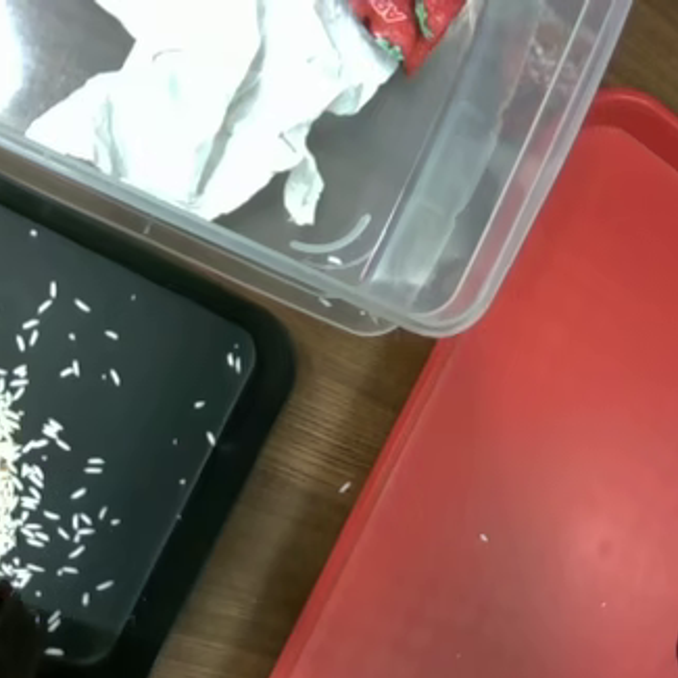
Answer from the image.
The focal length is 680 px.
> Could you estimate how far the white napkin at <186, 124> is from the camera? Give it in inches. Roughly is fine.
The z-distance from the camera to the white napkin at <186, 124> is 10 inches.
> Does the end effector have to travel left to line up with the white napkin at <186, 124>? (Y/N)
Y.
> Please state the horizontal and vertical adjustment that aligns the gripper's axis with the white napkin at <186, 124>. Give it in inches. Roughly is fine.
The sideways and vertical offset from the gripper's axis to the white napkin at <186, 124> is 2 inches left and 2 inches up.
